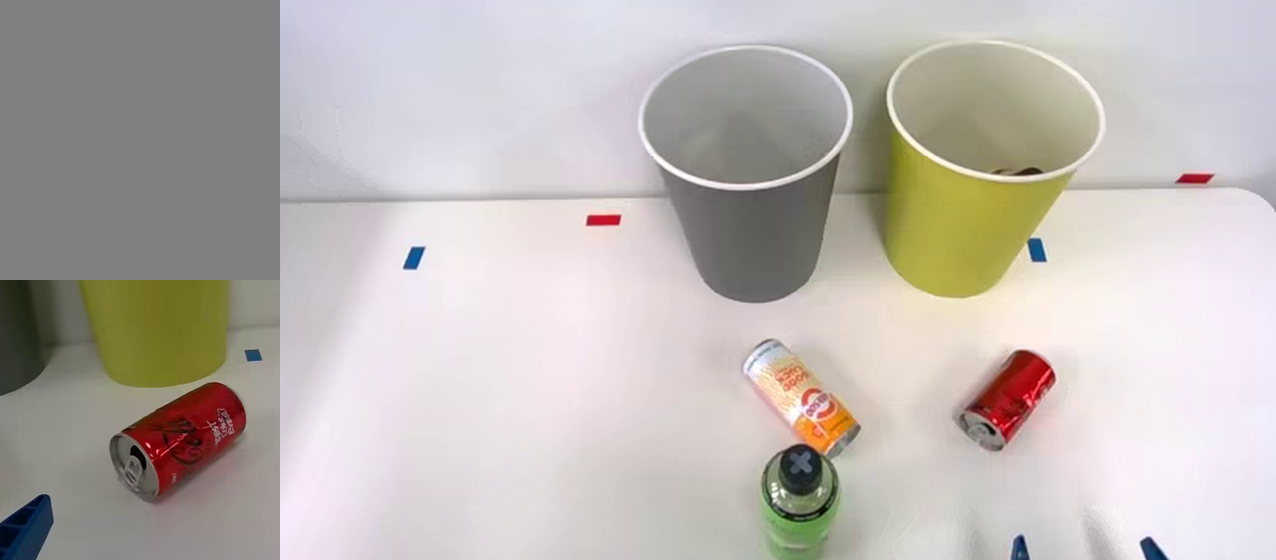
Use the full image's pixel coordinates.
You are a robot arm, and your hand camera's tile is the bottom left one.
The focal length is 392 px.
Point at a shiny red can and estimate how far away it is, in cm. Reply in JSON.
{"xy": [179, 438], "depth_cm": 27.4}
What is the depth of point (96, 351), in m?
0.569
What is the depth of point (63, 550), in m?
0.248
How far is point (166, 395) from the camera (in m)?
0.430
